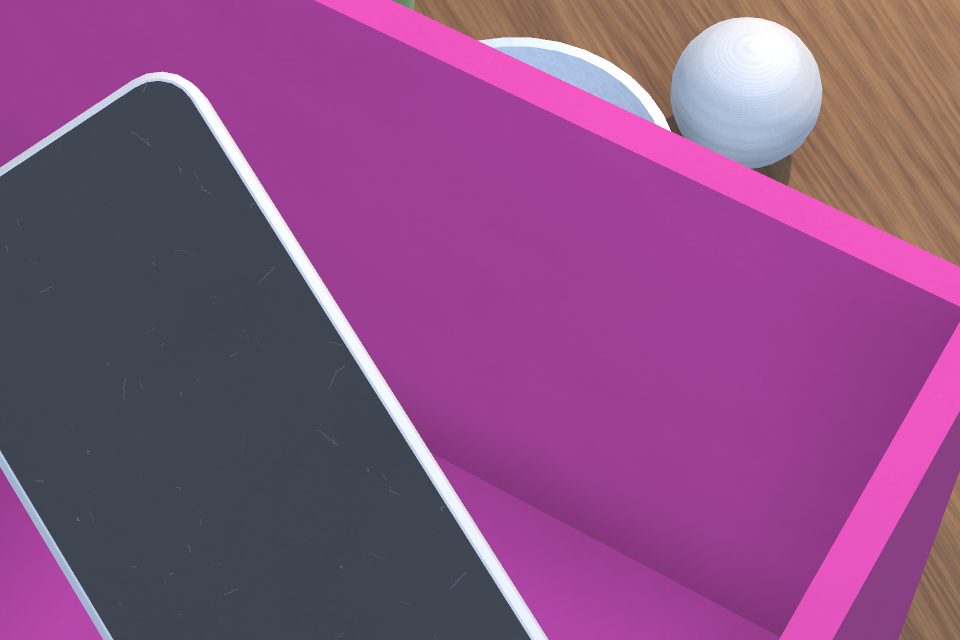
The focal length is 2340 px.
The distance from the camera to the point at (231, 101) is 49.2 cm.
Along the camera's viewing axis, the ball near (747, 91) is 59.7 cm out.
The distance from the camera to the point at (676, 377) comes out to 48.2 cm.
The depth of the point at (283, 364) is 42.4 cm.
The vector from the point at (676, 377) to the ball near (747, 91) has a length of 13.8 cm.
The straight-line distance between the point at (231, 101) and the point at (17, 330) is 8.5 cm.
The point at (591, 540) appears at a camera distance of 56.8 cm.
